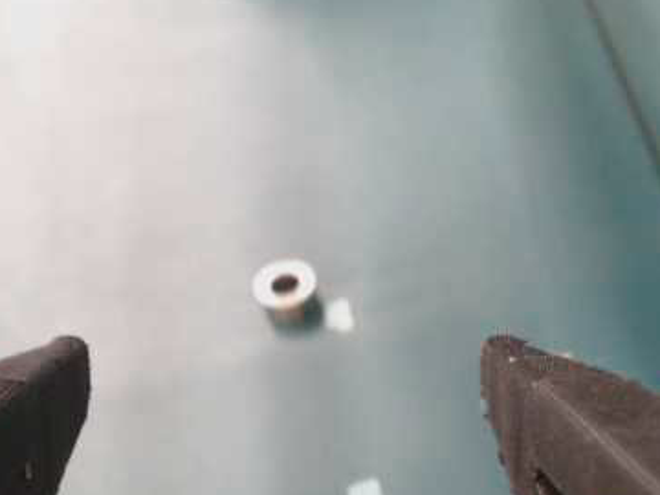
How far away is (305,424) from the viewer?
1.489 feet

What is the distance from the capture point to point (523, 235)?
1.681 feet

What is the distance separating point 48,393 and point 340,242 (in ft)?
1.27

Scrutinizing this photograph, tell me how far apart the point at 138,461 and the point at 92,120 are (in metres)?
0.22

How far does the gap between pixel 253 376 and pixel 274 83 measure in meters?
0.19

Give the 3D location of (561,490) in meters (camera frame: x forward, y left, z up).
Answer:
(0.124, -0.024, -0.025)

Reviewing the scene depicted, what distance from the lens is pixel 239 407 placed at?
46.3 cm

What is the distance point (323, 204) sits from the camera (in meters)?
0.54

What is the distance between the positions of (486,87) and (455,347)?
16.6 cm

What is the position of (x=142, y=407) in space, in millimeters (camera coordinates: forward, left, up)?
(469, 75, -64)

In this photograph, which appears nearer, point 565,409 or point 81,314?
point 565,409

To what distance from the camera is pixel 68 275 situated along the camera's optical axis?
20.78 inches

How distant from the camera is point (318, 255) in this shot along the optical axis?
51.8 centimetres

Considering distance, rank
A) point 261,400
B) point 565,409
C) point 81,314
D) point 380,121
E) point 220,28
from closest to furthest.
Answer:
point 565,409, point 261,400, point 81,314, point 380,121, point 220,28

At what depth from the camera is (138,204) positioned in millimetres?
556

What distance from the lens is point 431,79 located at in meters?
0.59

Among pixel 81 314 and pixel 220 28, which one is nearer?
pixel 81 314

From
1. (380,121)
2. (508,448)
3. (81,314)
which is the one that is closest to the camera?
(508,448)

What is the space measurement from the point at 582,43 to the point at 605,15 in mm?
26

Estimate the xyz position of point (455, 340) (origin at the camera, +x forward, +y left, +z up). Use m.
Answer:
(0.475, -0.050, -0.037)

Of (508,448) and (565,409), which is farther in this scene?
(508,448)

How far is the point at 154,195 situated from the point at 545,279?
7.36 inches

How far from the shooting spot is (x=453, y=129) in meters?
0.57
